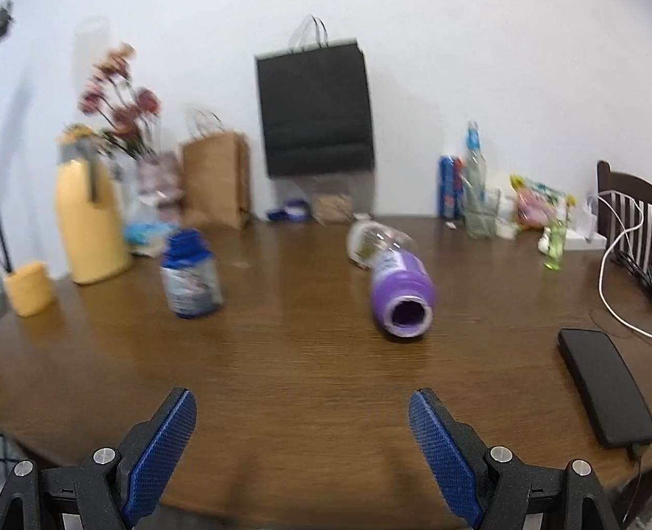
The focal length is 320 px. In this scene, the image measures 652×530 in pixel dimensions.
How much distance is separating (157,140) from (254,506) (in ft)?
3.242

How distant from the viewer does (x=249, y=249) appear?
23.88 inches

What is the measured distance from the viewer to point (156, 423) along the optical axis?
0.251 feet

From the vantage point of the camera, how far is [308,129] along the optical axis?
2.234 ft

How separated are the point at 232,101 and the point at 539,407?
0.922 meters

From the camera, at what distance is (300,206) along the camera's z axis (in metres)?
0.836

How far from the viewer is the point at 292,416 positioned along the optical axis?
0.684 feet

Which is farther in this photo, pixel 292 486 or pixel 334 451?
pixel 334 451

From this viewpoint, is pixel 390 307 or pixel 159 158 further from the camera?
pixel 159 158

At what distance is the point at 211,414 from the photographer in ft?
0.686

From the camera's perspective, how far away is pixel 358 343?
29.4 cm

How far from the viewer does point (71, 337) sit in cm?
31.7

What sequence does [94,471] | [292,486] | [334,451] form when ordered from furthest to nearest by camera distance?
[334,451] > [292,486] > [94,471]

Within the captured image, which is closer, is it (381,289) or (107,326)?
(381,289)

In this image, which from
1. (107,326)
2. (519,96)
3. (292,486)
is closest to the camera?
(292,486)

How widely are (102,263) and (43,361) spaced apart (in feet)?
0.954

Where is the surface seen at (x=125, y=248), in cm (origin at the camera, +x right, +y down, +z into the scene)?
(-41.7, -4.6, 56.6)

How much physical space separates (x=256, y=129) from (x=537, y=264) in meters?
0.746

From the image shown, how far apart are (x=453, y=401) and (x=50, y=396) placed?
1.247 ft

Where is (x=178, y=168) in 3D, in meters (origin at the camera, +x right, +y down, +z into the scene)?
(-0.418, -0.292, 0.815)

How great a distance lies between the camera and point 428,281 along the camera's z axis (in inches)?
11.42

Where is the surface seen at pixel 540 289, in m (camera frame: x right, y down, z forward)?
(0.313, 0.025, 0.384)

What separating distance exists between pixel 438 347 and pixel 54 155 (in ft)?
4.618
